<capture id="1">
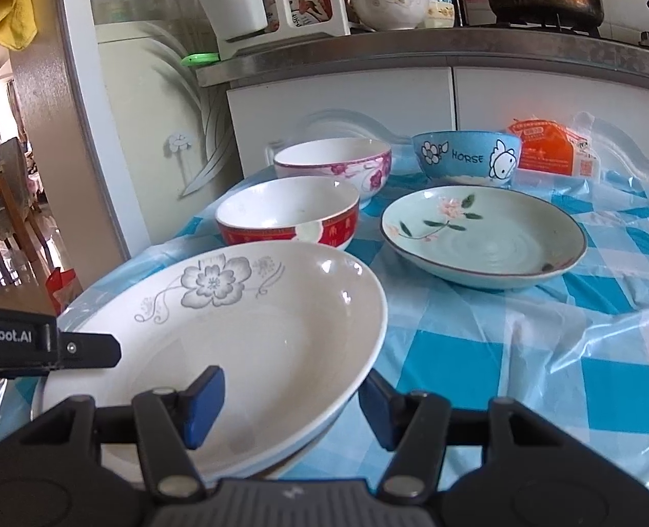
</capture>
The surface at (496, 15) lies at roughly 58.9 centimetres from the camera.
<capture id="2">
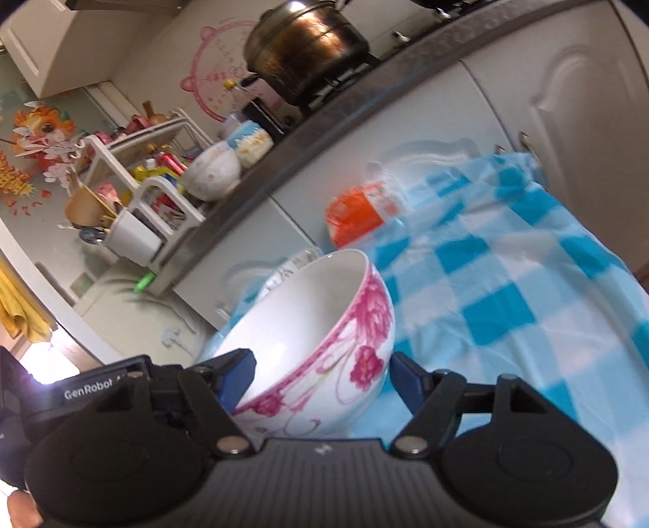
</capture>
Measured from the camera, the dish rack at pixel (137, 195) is 55.1 centimetres away.
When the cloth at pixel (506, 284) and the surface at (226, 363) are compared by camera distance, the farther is the cloth at pixel (506, 284).
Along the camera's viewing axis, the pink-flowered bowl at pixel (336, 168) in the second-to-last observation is 34.8 centimetres out.
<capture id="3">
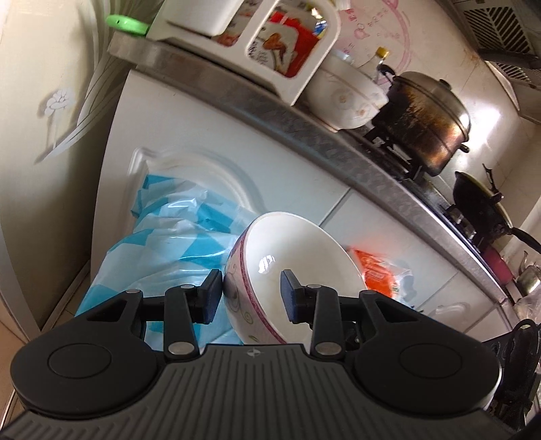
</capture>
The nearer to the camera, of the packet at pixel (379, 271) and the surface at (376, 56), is the packet at pixel (379, 271).
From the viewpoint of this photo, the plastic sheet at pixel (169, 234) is 27.1 centimetres away.
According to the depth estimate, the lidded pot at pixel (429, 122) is 44.7 centimetres from the camera.
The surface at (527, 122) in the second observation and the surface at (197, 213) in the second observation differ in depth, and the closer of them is the surface at (527, 122) in the second observation.
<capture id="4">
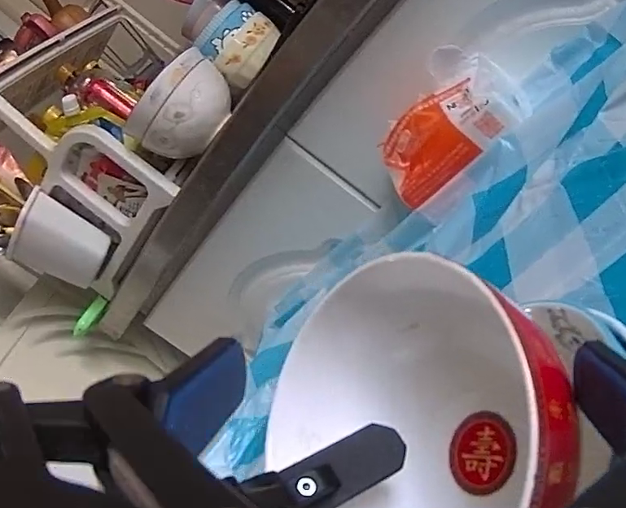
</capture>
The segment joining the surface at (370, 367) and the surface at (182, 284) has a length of 62.2 centimetres.
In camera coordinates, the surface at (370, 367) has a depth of 19.2 centimetres.
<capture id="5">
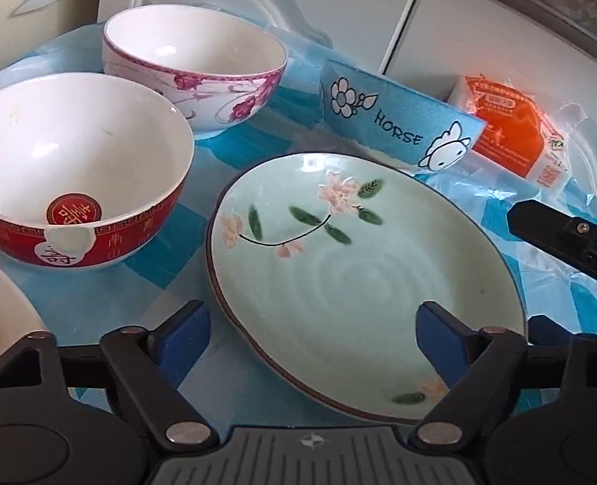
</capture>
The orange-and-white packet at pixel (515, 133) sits 33.2 centimetres from the camera.
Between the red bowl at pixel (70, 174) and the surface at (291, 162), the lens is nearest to the red bowl at pixel (70, 174).
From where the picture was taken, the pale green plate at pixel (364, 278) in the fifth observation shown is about 22.6 centimetres away.
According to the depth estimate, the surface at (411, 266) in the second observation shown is 34.4 centimetres from the camera.
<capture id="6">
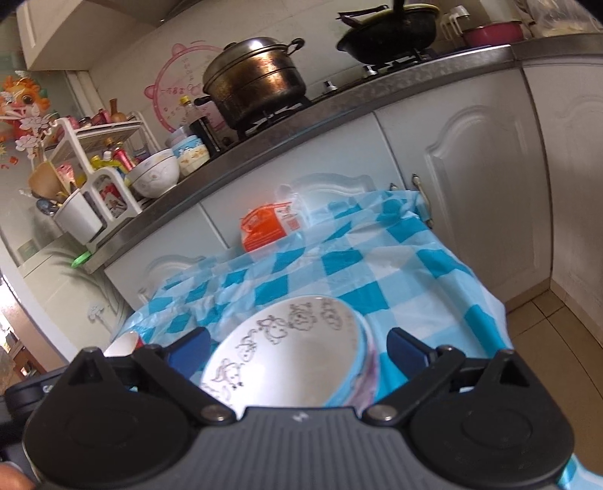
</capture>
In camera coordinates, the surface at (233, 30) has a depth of 76.0 centimetres.
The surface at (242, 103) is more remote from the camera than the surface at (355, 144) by 10.3 centimetres.
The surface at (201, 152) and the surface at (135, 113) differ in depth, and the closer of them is the surface at (201, 152).
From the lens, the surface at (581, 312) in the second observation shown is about 15.5 centimetres away.
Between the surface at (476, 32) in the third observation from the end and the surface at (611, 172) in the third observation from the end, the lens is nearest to the surface at (611, 172) in the third observation from the end.
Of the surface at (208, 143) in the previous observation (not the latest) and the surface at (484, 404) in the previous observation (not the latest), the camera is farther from the surface at (208, 143) in the previous observation (not the latest).
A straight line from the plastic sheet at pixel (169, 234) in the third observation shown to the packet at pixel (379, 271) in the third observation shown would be 33.0 centimetres long.
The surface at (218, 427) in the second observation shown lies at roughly 6.2 centimetres from the camera.
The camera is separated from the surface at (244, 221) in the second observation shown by 56.4 centimetres.
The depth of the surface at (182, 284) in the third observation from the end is 78.5 centimetres.
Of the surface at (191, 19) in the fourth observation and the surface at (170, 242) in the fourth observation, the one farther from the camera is the surface at (191, 19) in the fourth observation.
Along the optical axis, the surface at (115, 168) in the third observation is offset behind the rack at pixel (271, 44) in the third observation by 10.9 centimetres.
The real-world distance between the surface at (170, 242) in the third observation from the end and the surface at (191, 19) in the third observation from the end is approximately 35.2 centimetres.
